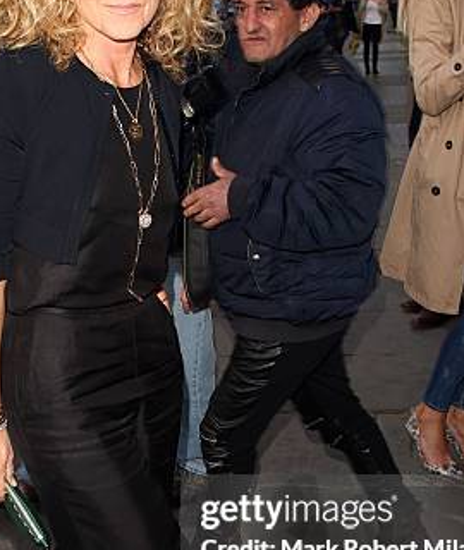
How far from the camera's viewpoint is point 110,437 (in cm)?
228

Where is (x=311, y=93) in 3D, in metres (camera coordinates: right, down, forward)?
(0.22, -0.49, 3.11)

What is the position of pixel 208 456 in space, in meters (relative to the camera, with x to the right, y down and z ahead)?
(-0.07, 0.56, 3.44)

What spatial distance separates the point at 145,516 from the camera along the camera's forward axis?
91.2 inches

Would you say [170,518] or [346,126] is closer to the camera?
[170,518]

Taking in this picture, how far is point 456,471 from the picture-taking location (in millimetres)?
4378

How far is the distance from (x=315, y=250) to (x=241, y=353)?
387mm

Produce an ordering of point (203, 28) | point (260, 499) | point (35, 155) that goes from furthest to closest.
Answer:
point (260, 499) > point (203, 28) > point (35, 155)

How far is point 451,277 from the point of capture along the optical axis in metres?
4.04

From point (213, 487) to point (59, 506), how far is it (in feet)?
4.51

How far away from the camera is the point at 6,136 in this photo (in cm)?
212

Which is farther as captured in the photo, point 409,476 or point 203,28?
point 409,476

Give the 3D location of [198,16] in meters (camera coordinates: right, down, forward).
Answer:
(-0.08, -0.57, 2.51)

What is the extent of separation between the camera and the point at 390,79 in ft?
73.8

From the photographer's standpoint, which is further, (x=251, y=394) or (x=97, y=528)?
(x=251, y=394)

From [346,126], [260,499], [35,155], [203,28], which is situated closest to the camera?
[35,155]

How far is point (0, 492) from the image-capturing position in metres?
2.34

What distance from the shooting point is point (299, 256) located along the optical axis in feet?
10.4

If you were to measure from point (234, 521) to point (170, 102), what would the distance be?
1.77 metres

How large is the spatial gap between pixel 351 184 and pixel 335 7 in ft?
3.49

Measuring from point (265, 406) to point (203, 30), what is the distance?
1210mm

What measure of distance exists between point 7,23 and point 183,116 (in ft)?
1.79

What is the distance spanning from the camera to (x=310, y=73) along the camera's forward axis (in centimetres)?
313
